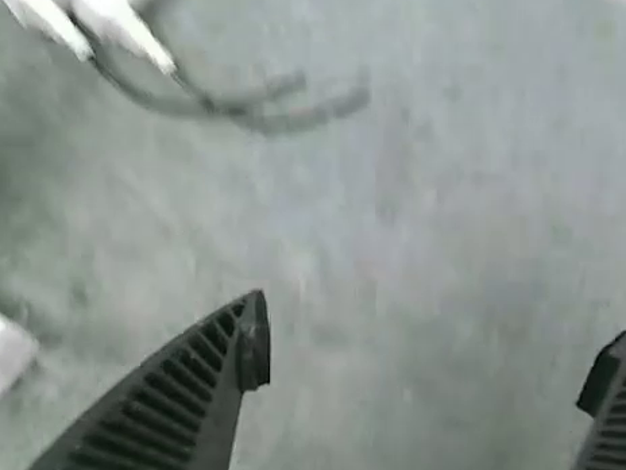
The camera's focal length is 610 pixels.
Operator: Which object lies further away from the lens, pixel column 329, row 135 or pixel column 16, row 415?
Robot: pixel column 329, row 135
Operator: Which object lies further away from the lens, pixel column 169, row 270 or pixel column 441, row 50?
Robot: pixel column 441, row 50
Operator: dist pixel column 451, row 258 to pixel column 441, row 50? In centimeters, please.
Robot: 13.3
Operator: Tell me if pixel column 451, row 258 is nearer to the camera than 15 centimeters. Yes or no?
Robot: No.
